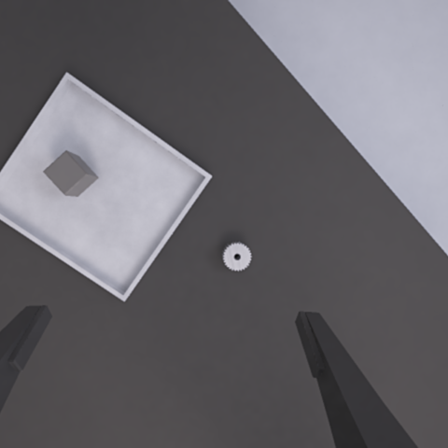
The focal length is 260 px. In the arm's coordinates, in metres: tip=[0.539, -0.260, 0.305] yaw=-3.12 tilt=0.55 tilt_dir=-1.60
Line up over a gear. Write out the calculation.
Gear: pixel (238, 260)
Where the gripper would land: (186, 242)
Error right in the picture ≈ 0.062 m
Error up in the picture ≈ -0.018 m
Picture right, in the arm's axes = (cos(yaw), sin(yaw)) = (cos(-3.12), sin(-3.12)) = (-1.000, -0.022)
Picture up, in the arm's axes = (-sin(yaw), cos(yaw)) = (0.022, -1.000)
Move = error right * picture right + error up * picture up = 0.062 * (-1.000, -0.022) + (-0.018) * (0.022, -1.000) = (-0.062, 0.017) m
Goal = tip + move = (0.539, -0.260) + (-0.062, 0.017) = (0.477, -0.243) m
Distance to move = sqrt((-0.062)^2 + 0.017^2) = 0.064 m
Lined up to begin with (within 0.02 m)? 0.064 >= 0.02, so no
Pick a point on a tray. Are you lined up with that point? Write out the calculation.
Tray: pixel (113, 205)
Where the gripper would land: (186, 242)
Error right in the picture ≈ -0.088 m
Error up in the picture ≈ 0.043 m
Picture right, in the arm's axes = (cos(yaw), sin(yaw)) = (cos(-3.12), sin(-3.12)) = (-1.000, -0.022)
Picture up, in the arm's axes = (-sin(yaw), cos(yaw)) = (0.022, -1.000)
Move = error right * picture right + error up * picture up = -0.088 * (-1.000, -0.022) + 0.043 * (0.022, -1.000) = (0.089, -0.041) m
Goal = tip + move = (0.539, -0.260) + (0.089, -0.041) = (0.628, -0.301) m
Distance to move = sqrt(0.089^2 + (-0.041)^2) = 0.098 m
Lined up (within 0.02 m)? 0.098 >= 0.02, so no
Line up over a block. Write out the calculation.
Block: pixel (70, 174)
Where the gripper would land: (186, 242)
Error right in the picture ≈ -0.122 m
Error up in the picture ≈ 0.075 m
Picture right, in the arm's axes = (cos(yaw), sin(yaw)) = (cos(-3.12), sin(-3.12)) = (-1.000, -0.022)
Picture up, in the arm's axes = (-sin(yaw), cos(yaw)) = (0.022, -1.000)
Move = error right * picture right + error up * picture up = -0.122 * (-1.000, -0.022) + 0.075 * (0.022, -1.000) = (0.124, -0.072) m
Goal = tip + move = (0.539, -0.260) + (0.124, -0.072) = (0.663, -0.332) m
Distance to move = sqrt(0.124^2 + (-0.072)^2) = 0.143 m
Lined up to begin with (within 0.02 m)? 0.143 >= 0.02, so no
